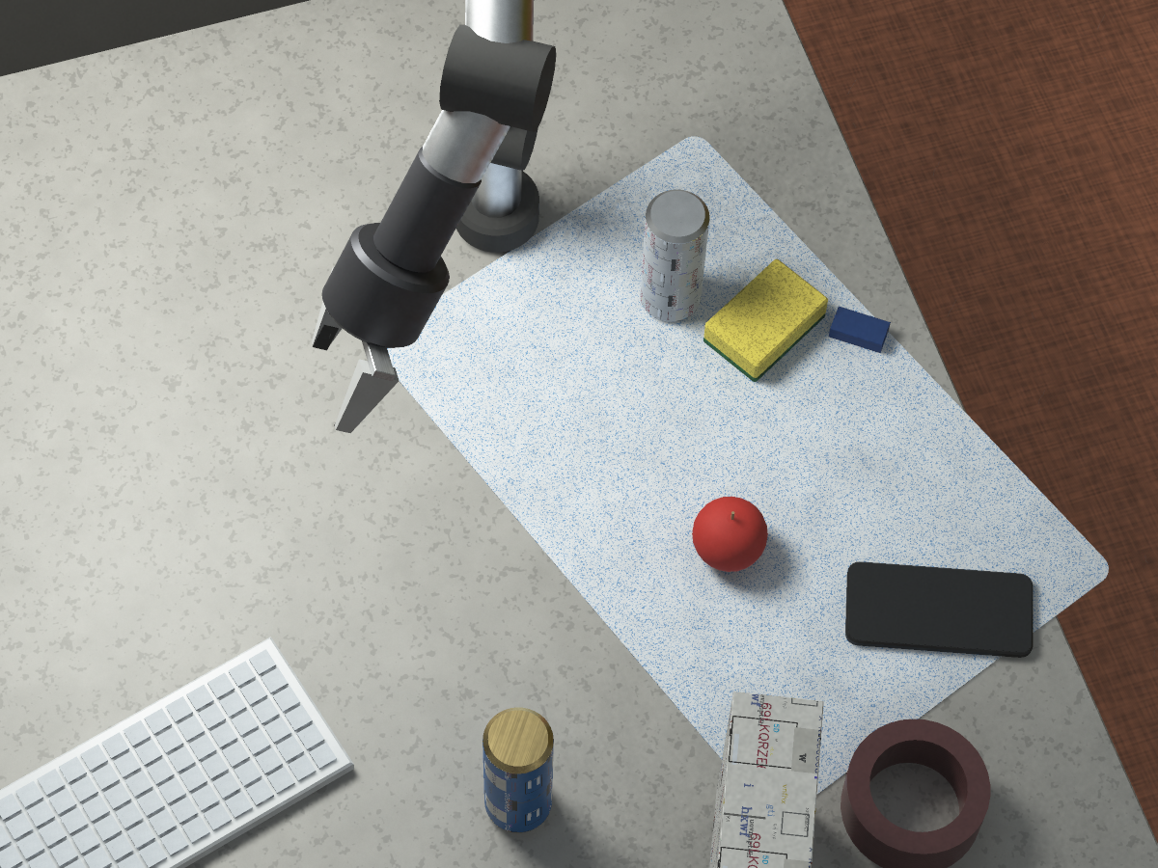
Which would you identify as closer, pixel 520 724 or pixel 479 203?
pixel 520 724

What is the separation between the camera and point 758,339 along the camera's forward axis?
237.4 cm

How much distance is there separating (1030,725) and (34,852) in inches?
31.14

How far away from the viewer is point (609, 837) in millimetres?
2191

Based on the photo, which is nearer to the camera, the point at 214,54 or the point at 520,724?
the point at 520,724

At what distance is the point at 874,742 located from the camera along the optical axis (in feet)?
7.154

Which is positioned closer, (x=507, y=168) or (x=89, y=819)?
(x=89, y=819)

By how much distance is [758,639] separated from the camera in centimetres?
227.3

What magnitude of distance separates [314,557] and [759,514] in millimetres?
368

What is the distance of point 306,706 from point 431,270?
483 mm

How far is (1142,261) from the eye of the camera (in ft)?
10.407

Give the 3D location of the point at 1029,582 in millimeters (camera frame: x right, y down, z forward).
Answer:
(369, 121, 2293)

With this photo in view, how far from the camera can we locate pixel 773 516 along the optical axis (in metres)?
2.326

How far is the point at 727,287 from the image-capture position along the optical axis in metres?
2.432

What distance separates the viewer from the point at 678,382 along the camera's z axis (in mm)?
2386

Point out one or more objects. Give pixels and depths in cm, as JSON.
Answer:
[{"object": "block", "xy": [859, 329], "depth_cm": 239.7}, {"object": "phone", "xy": [939, 610], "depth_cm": 227.9}]

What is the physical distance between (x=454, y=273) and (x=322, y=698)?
413 mm

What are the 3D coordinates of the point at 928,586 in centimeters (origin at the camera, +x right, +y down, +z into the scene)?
(28.6, 12.5, 228.9)
